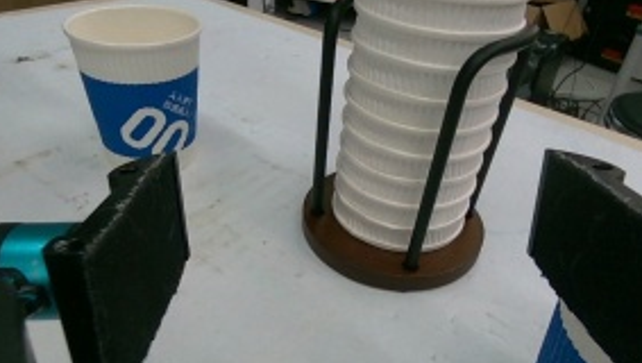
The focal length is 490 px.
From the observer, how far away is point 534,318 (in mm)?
247

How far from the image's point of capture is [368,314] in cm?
24.1

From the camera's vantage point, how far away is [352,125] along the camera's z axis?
0.814ft

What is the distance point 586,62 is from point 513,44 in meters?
2.912

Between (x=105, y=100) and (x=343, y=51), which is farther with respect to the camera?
(x=343, y=51)

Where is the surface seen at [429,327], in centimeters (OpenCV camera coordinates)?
(5.3, 7.1, 23.7)

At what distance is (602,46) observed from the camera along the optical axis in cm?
264.3

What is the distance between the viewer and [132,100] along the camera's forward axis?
286mm

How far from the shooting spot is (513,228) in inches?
12.23

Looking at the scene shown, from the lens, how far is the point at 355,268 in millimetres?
256

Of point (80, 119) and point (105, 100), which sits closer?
point (105, 100)

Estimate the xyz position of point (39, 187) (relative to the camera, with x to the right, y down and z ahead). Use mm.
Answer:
(-174, 4, 304)

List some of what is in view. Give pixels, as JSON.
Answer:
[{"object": "black wire holder", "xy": [441, 153]}]

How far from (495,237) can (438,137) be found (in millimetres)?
118

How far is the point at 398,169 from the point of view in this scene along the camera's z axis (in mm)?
237

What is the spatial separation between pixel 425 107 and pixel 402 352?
0.111 metres

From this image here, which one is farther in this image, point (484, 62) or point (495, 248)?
point (495, 248)

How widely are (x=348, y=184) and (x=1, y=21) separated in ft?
1.671
